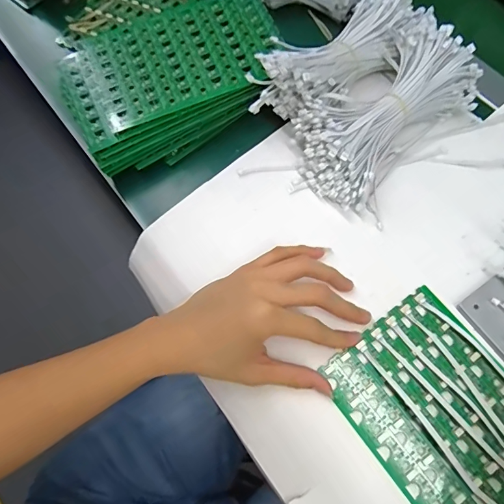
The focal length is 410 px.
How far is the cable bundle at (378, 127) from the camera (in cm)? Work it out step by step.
Edges: (451, 26), (301, 187)
True span ≈ 20.6 cm
Span in pixels = √((451 − 301)² + (187 − 26)²) = 220 px
Distance from the camera = focal length × true span ÷ span in pixels = 410 × 20.6 ÷ 220 = 38.4 cm
